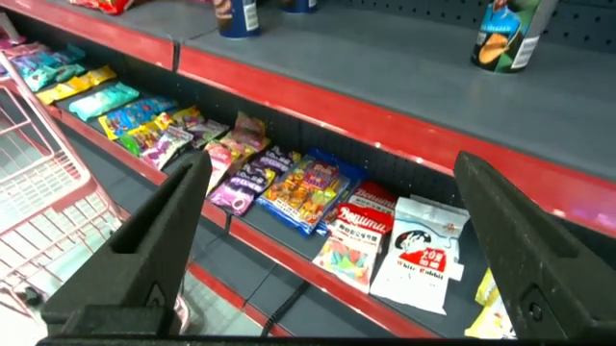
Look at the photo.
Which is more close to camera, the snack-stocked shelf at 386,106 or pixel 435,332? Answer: The snack-stocked shelf at 386,106.
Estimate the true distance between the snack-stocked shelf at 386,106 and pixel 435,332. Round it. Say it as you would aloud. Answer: Forty-five centimetres.
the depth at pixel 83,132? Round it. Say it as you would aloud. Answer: One hundred six centimetres.
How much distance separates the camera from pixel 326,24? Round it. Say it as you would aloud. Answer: Fifty-two centimetres.
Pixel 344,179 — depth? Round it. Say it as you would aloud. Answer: Seventy-nine centimetres.
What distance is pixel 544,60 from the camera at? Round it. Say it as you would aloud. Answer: Forty-two centimetres.
